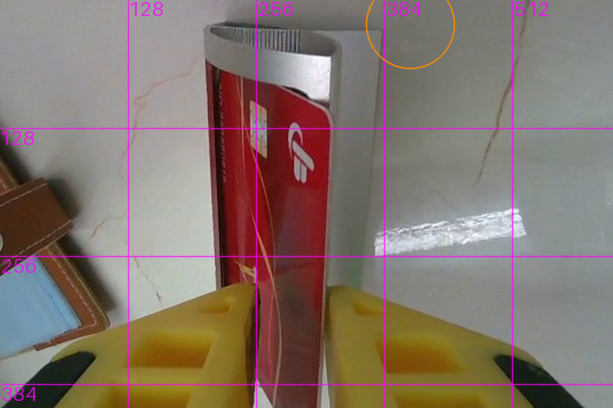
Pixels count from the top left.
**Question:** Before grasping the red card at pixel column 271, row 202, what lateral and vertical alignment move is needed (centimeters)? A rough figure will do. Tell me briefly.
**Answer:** Go 0 centimetres left and 2 centimetres up.

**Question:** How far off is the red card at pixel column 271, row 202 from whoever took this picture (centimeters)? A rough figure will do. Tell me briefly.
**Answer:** Somewhere near 9 centimetres.

